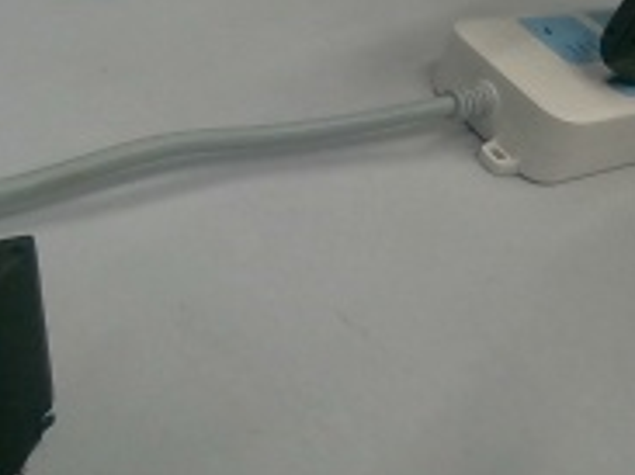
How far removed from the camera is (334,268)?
21.6cm

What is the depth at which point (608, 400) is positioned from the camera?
20.0 centimetres

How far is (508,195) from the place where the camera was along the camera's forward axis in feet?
0.847

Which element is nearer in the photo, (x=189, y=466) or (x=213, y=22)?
(x=189, y=466)

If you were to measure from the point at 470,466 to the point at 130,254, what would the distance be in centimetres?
10.4

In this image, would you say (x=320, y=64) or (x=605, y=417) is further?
(x=320, y=64)

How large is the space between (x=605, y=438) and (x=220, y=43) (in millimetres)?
199

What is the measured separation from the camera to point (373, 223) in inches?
9.19

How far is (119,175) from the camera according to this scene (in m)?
0.223

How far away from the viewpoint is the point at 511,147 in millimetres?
265

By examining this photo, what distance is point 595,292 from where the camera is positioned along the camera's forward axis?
0.230 meters

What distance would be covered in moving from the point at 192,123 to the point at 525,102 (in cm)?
11.4

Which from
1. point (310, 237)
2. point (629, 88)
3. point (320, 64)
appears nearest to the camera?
point (310, 237)

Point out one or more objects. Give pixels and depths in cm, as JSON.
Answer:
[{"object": "strip", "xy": [546, 116], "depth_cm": 25.2}]

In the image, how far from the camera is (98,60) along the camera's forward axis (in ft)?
0.887

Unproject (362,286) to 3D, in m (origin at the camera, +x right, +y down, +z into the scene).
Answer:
(0.013, 0.014, 0.214)

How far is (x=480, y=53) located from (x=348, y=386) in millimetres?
144

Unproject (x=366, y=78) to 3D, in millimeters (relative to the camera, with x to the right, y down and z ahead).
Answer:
(19, -64, 296)
